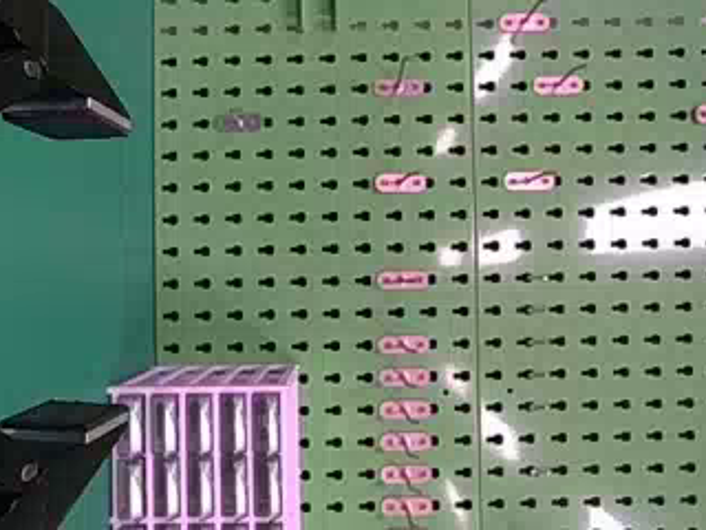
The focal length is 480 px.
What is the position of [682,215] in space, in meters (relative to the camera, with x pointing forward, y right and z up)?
(0.762, 0.520, 0.078)

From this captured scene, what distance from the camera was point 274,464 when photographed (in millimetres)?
565

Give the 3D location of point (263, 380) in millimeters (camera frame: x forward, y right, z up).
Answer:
(619, -117, -152)

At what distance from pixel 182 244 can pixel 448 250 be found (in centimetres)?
41.3

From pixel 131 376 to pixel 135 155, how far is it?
30.8 cm

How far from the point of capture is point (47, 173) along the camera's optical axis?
0.447 metres

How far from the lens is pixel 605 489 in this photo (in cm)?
73.9

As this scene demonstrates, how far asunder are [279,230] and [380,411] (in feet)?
1.048

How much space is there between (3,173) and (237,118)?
39.7cm

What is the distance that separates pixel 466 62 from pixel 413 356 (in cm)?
46.3

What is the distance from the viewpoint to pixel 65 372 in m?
0.474

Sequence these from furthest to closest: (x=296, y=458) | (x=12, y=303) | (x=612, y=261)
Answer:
(x=612, y=261) > (x=296, y=458) > (x=12, y=303)

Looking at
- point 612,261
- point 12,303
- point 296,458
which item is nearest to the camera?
point 12,303

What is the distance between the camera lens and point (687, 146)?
75.4 centimetres

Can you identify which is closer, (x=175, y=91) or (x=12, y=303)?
(x=12, y=303)

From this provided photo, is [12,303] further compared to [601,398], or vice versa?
[601,398]

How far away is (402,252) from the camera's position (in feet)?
2.439

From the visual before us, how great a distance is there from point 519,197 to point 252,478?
553 mm

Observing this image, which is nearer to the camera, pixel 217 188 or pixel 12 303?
pixel 12 303

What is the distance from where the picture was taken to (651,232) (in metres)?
0.749

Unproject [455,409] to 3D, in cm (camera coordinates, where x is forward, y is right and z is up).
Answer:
(73.7, 15.8, -22.3)

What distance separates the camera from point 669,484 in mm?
741

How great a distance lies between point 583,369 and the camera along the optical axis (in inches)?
29.20
